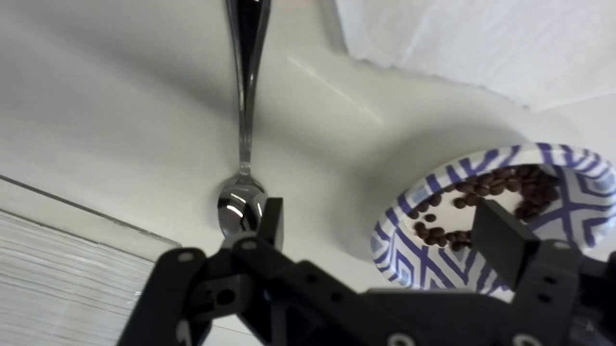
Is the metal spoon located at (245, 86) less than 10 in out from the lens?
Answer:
yes
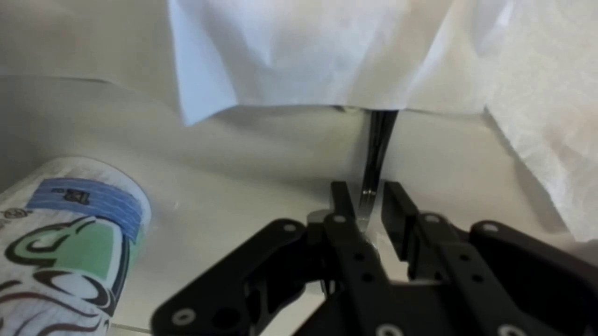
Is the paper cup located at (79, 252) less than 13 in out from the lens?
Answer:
yes
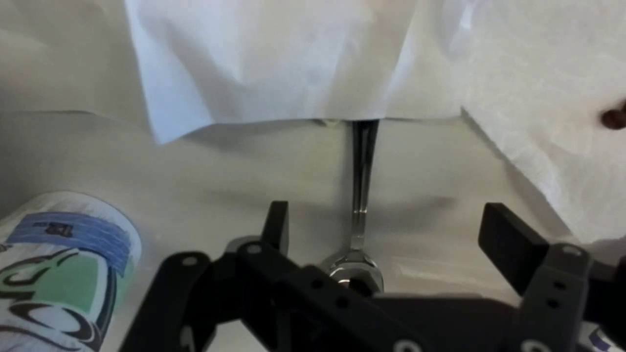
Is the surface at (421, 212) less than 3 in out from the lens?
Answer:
no
